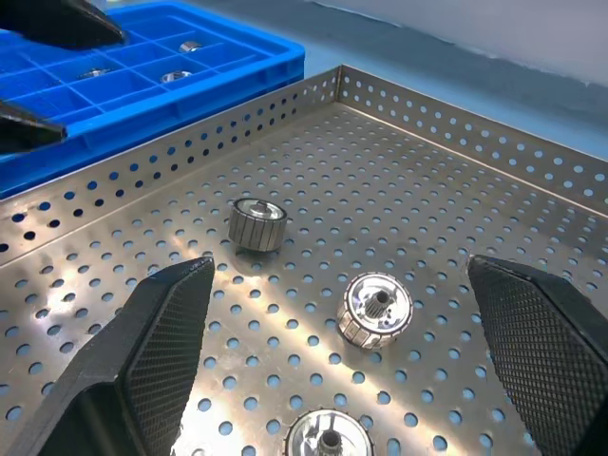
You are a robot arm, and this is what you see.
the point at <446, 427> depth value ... 190 millimeters
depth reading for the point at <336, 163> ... 355 millimeters
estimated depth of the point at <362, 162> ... 358 millimeters
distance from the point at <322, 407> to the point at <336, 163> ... 224 millimeters
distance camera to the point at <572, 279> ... 268 millimeters
